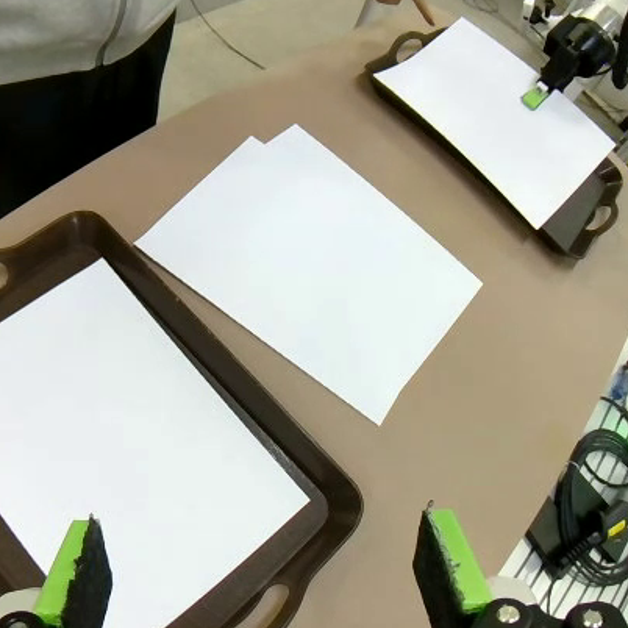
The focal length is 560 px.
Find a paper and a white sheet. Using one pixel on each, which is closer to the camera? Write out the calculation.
Paper: at (72, 410), depth ≈ 46.4 cm
White sheet: at (285, 238), depth ≈ 58.1 cm
Comparison: 46.4 < 58.1
Answer: paper
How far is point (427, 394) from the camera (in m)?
0.55
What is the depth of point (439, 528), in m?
0.13
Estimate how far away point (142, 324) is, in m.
0.51
